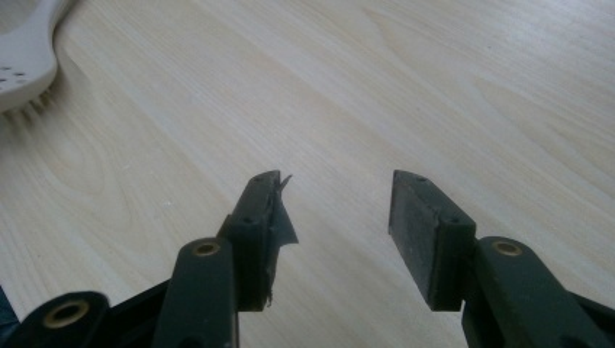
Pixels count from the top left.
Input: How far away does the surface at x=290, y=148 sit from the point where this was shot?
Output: approximately 7.2 in
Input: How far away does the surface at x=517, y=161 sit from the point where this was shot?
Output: approximately 6.6 in
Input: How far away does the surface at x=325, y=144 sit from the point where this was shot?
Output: approximately 7.2 in
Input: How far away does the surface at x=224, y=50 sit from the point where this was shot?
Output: approximately 8.5 in
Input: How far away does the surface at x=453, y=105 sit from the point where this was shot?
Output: approximately 7.2 in
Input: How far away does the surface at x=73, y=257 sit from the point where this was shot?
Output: approximately 6.8 in
